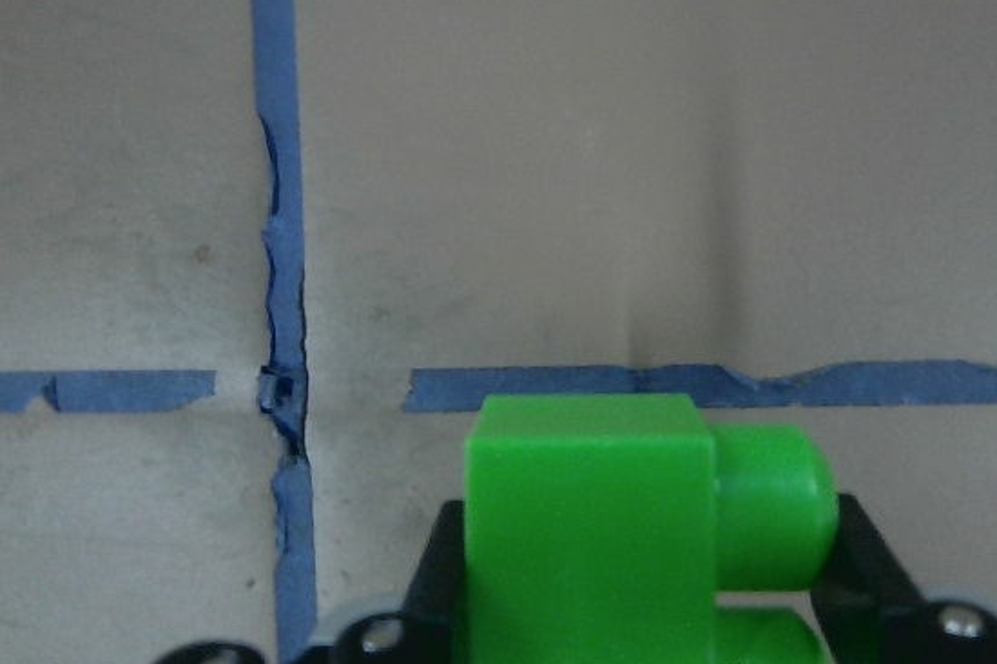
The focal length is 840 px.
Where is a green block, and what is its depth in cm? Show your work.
Location: (613, 508)
Endpoints: (466, 533), (832, 533)
Span in pixels = 832 - 466 = 366 px
Actual span ≈ 5.8 cm
Depth = focal length * actual span / span in pixels = 840 * 5.8 / 366 = 13.3 cm
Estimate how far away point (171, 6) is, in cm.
19.6
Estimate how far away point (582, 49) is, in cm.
19.2
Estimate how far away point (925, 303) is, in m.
0.190
